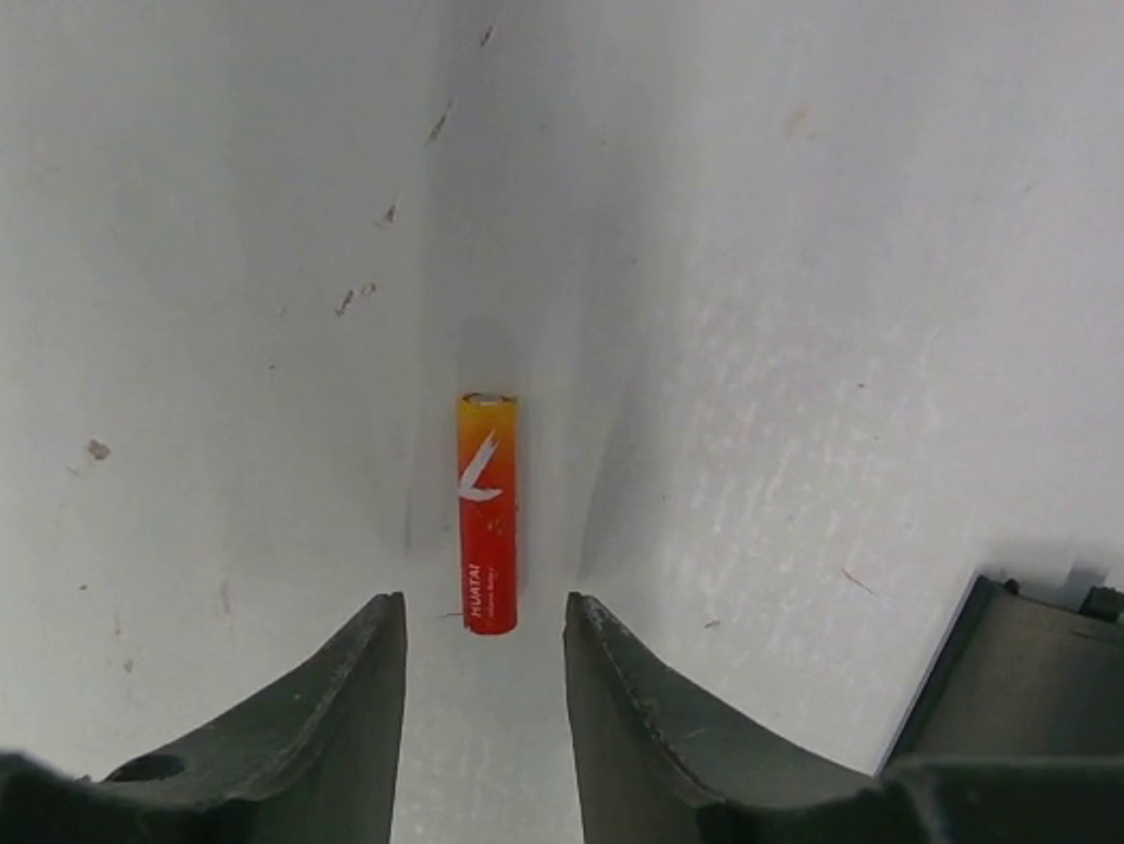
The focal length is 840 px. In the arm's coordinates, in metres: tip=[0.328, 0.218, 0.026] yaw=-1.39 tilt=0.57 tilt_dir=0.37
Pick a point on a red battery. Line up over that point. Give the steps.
Red battery: at (481, 516)
Going straight down, the gripper lands at: (483, 611)
Offset right in the picture ≈ 0.000 m
Offset up in the picture ≈ 0.018 m
Picture right, in the arm's axes = (cos(yaw), sin(yaw)) = (cos(-1.39), sin(-1.39)) = (0.180, -0.984)
Picture up, in the arm's axes = (-sin(yaw), cos(yaw)) = (0.984, 0.180)
Move = offset right × picture right + offset up × picture up = 0.000 × (0.180, -0.984) + 0.018 × (0.984, 0.180) = (0.018, 0.003) m
New position = tip + move = (0.328, 0.218) + (0.018, 0.003) = (0.346, 0.221) m
Length of the move = √(0.018² + 0.003²) = 0.018 m
Already lined up (within 0.02 m)? 0.018 < 0.02, so yes
